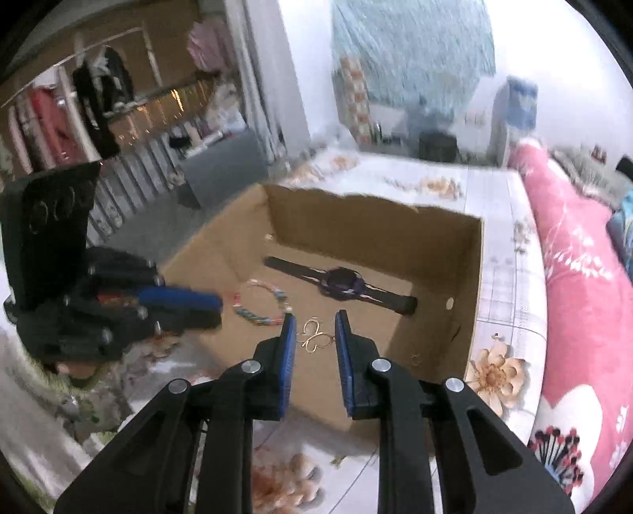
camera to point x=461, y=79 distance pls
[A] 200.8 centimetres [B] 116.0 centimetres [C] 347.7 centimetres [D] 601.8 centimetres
B

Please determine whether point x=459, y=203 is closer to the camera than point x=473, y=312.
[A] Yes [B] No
B

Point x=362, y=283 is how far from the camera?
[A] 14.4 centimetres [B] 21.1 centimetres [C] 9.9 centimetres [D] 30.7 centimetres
D

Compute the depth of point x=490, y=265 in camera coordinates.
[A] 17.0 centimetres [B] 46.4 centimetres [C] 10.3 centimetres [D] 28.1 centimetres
D

